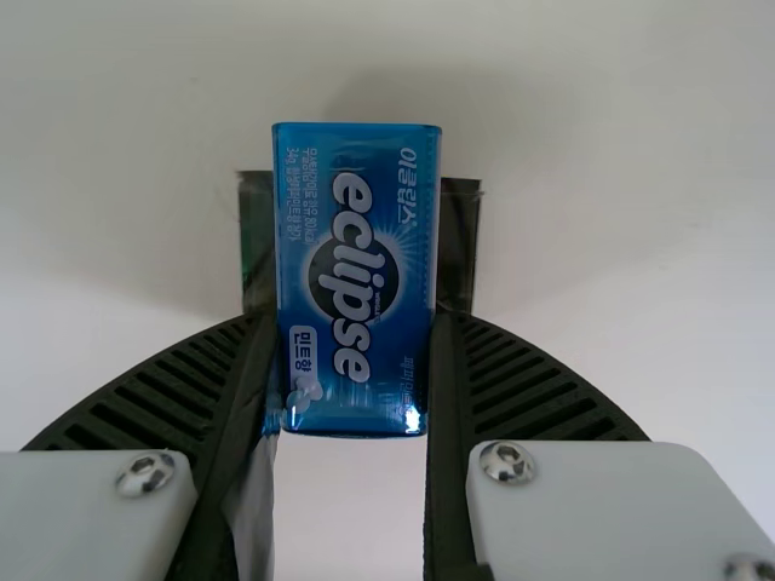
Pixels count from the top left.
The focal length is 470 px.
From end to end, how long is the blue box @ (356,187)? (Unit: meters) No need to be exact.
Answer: 0.07
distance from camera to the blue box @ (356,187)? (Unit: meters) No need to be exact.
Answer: 0.11
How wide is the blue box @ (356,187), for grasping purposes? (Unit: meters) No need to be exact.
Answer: 0.04
